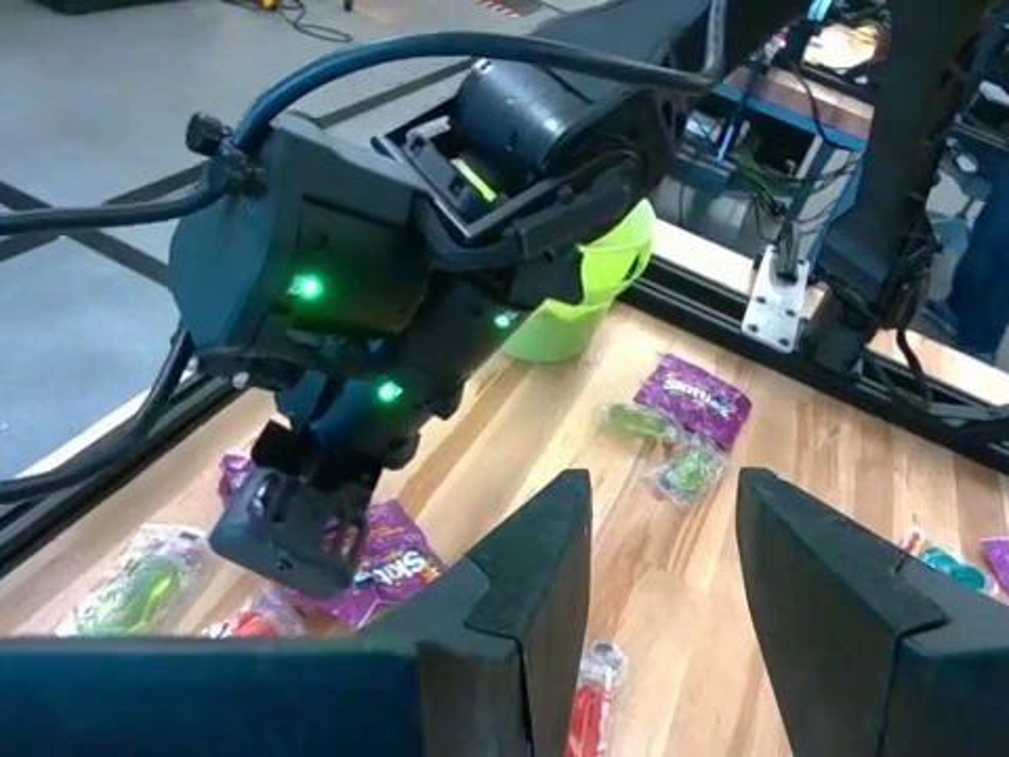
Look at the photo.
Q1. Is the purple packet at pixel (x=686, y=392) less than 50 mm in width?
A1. Nope.

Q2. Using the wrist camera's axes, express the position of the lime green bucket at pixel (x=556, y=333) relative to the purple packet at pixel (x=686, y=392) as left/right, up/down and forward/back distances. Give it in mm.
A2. 102 left, then 45 up, then 35 back

